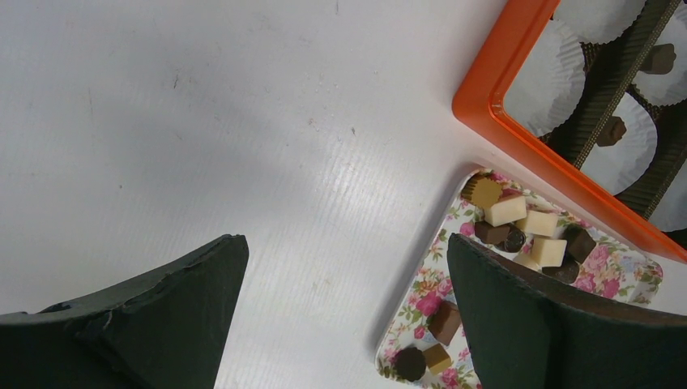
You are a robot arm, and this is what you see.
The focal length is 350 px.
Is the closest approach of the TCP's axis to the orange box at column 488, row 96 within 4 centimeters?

nope

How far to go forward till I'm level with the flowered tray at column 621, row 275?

Estimated 10.4 centimeters.

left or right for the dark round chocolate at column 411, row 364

Right, as far as I can tell.

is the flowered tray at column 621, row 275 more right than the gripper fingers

yep

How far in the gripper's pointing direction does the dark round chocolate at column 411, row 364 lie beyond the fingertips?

About 0.9 centimeters along the axis.

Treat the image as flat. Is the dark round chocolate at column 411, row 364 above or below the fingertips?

The dark round chocolate at column 411, row 364 appears below the fingertips in the image.

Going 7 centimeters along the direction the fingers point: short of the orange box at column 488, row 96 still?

yep

